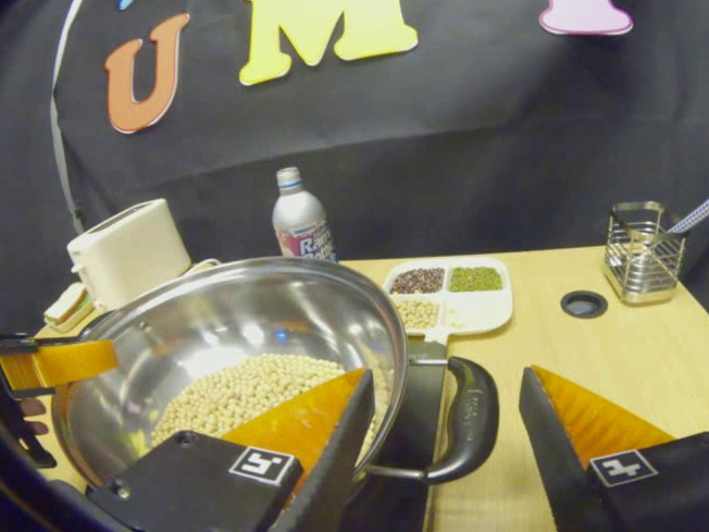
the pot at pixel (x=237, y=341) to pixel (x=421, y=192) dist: 18 inches
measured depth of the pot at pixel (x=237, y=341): 12 inches
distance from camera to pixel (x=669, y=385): 7 inches
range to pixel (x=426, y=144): 22 inches
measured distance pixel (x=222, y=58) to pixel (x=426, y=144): 20 inches
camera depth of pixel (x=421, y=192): 24 inches
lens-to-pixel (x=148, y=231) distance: 22 inches
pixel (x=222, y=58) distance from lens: 23 inches
